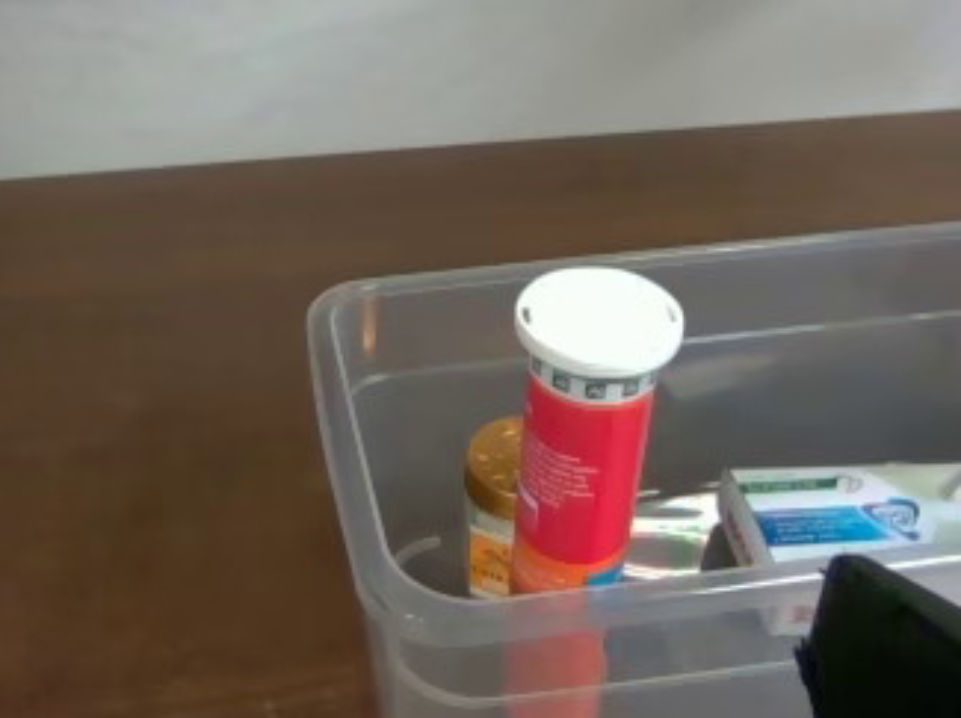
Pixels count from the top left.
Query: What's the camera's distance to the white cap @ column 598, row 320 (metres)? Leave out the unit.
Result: 0.202
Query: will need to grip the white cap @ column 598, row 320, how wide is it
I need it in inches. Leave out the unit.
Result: 1.4
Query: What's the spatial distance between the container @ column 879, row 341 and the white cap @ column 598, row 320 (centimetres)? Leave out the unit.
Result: 18.7
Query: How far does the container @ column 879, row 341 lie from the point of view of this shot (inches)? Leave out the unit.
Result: 13.1
